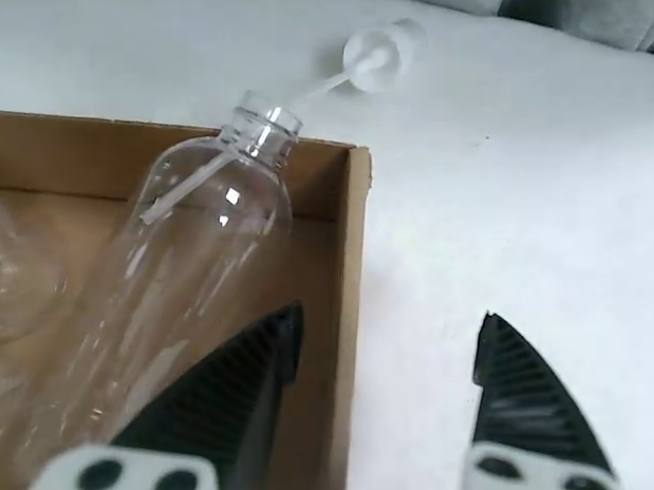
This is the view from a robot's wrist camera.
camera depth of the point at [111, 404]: 17 cm.
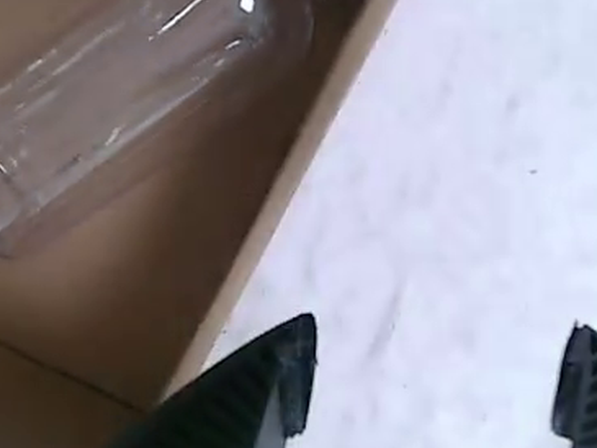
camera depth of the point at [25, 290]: 24 cm.
